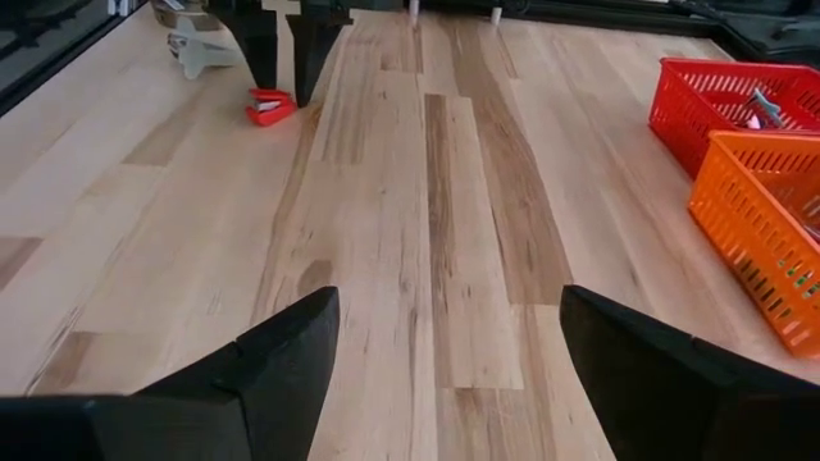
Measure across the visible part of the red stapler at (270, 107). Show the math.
Actual span ≈ 2.9 cm
Endpoints: (270, 125), (272, 89)
Span in pixels = sqrt((272 - 270)^2 + (125 - 89)^2) = 36 px
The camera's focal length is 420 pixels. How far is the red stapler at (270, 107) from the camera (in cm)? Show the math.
Distance = focal length * actual span / span in pixels = 420 * 2.9 / 36 = 33.8 cm
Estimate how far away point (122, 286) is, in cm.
21.8
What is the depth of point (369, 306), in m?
0.225
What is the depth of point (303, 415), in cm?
8.1
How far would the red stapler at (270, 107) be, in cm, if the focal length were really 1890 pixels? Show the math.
Distance = focal length * actual span / span in pixels = 1890 * 2.9 / 36 = 152.2 cm
